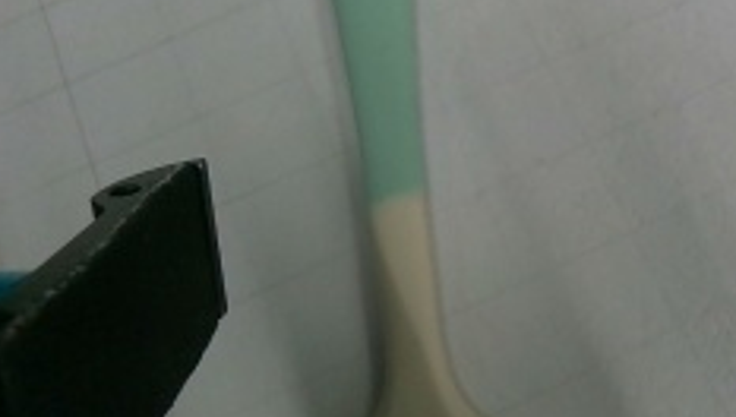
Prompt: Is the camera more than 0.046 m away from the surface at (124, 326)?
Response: Yes

